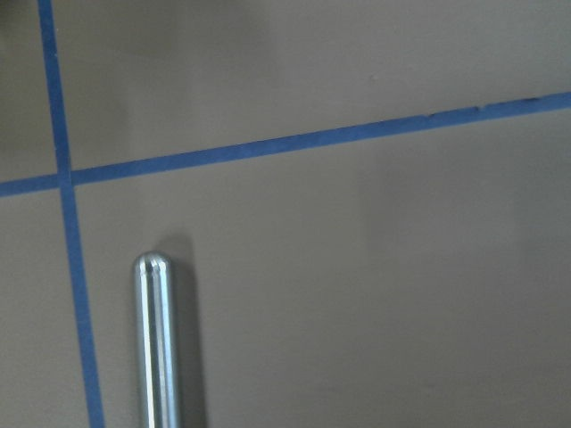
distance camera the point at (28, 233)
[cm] In camera coordinates, the point at (28, 233) has a depth of 26.9 cm.
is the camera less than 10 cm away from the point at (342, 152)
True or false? false
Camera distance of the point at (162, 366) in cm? The point at (162, 366) sits 24.3 cm from the camera.
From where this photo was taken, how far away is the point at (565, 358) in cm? Looking through the camera, the point at (565, 358) is about 24.2 cm away.
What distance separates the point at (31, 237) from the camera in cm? The point at (31, 237) lies at roughly 26.9 cm from the camera.
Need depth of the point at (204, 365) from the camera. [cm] The range from the camera to the point at (204, 365) is 25.7 cm.
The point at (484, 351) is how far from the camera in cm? The z-distance from the camera to the point at (484, 351) is 24.5 cm.
